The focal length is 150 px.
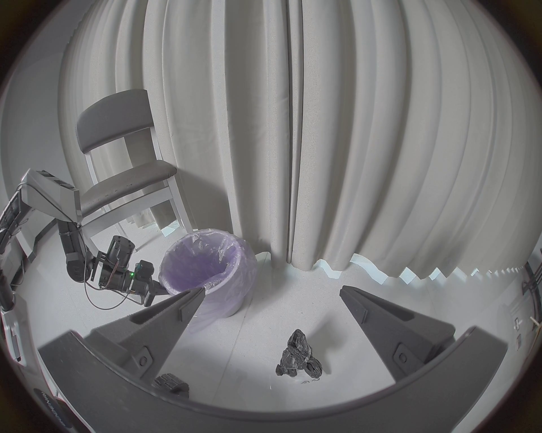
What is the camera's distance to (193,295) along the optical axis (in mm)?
76

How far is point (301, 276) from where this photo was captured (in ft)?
1.895

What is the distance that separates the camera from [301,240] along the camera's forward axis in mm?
485

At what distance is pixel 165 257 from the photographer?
1.161 ft

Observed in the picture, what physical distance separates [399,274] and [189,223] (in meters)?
0.860

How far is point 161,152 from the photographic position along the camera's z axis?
560 mm

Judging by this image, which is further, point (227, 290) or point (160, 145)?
point (160, 145)

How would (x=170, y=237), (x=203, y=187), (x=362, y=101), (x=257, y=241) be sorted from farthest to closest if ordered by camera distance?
1. (x=170, y=237)
2. (x=257, y=241)
3. (x=203, y=187)
4. (x=362, y=101)

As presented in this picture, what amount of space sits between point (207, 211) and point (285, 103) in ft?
1.590

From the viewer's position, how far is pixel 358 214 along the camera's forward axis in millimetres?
406

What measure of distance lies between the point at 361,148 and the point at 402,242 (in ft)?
1.224

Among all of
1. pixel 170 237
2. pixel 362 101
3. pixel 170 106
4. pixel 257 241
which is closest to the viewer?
pixel 362 101

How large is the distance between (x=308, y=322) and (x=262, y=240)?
36.1cm

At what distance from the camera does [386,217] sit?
1.464 ft

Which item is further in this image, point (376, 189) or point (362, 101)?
point (376, 189)

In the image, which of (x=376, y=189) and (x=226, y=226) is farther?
(x=226, y=226)

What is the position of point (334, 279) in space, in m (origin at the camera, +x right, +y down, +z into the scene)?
(0.270, 0.262, 0.553)

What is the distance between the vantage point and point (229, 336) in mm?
380

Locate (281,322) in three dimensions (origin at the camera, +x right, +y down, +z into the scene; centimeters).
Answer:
(3.6, 35.5, 42.3)

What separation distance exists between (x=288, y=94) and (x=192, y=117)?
320 mm

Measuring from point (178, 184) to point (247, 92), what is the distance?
385 millimetres

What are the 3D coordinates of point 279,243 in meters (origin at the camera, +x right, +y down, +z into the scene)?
(0.033, 0.090, 0.502)

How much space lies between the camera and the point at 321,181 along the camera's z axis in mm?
360
